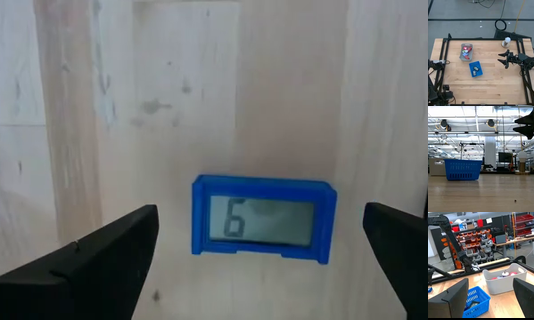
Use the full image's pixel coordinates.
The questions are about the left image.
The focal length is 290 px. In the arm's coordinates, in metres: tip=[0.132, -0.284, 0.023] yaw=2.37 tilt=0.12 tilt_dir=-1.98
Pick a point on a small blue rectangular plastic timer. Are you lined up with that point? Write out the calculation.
Small blue rectangular plastic timer: pixel (263, 218)
Spot straight below the gripper: (258, 196)
Offset right in the picture ≈ 0.002 m
Offset up in the picture ≈ -0.011 m
Picture right, in the arm's axes = (cos(yaw), sin(yaw)) = (cos(2.37), sin(2.37)) = (-0.717, 0.697)
Picture up, in the arm's axes = (-sin(yaw), cos(yaw)) = (-0.697, -0.717)
Move = offset right * picture right + offset up * picture up = 0.002 * (-0.717, 0.697) + (-0.011) * (-0.697, -0.717) = (0.006, 0.009) m
New position = tip + move = (0.132, -0.284) + (0.006, 0.009) = (0.138, -0.275) m
Length of the move = sqrt(0.006^2 + 0.009^2) = 0.011 m
Lined up (within 0.02 m)? 0.011 < 0.02, so yes
